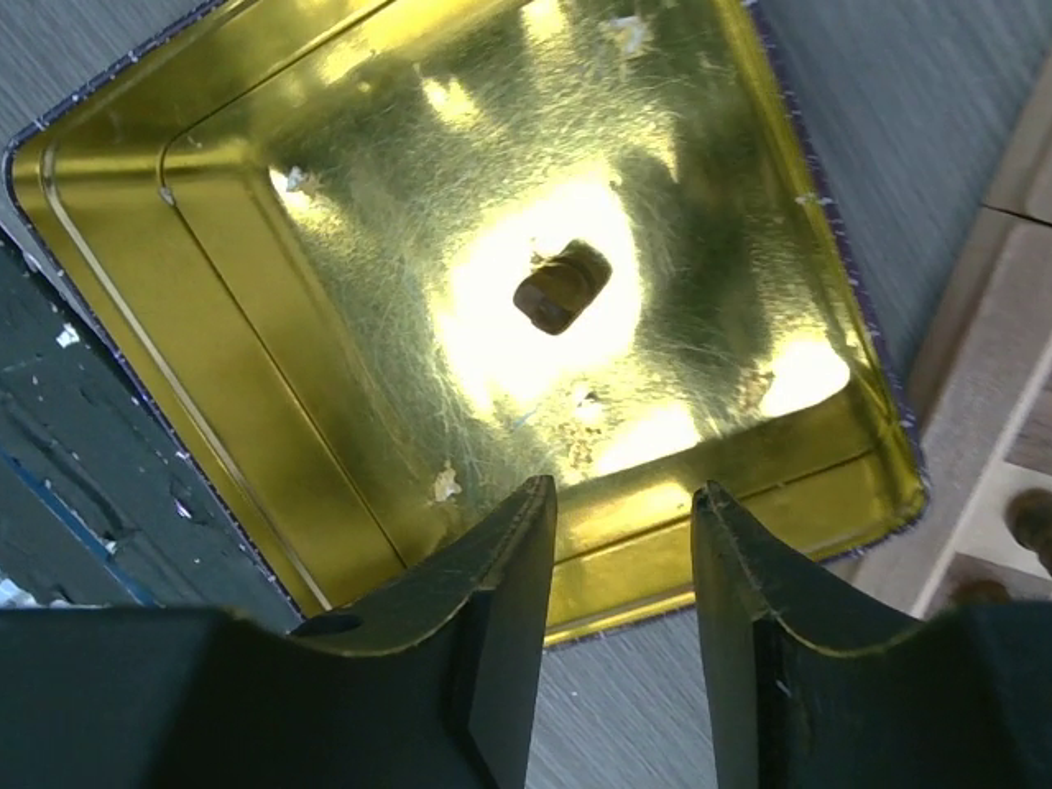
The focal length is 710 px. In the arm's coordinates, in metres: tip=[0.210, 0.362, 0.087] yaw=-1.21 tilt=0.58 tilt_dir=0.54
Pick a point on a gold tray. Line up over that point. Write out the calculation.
Gold tray: at (257, 378)
Spot straight below the gripper: (646, 395)
Gap right in the picture ≈ -0.118 m
Gap up in the picture ≈ 0.004 m
Picture right, in the arm's axes = (cos(yaw), sin(yaw)) = (cos(-1.21), sin(-1.21)) = (0.353, -0.936)
Picture up, in the arm's axes = (-sin(yaw), cos(yaw)) = (0.936, 0.353)
Move = gap right × picture right + gap up × picture up = -0.118 × (0.353, -0.936) + 0.004 × (0.936, 0.353) = (-0.038, 0.112) m
New position = tip + move = (0.210, 0.362) + (-0.038, 0.112) = (0.172, 0.474) m
Length of the move = √((-0.038)² + 0.112²) = 0.118 m
Already lined up (within 0.02 m)? 0.118 ≥ 0.02, so no
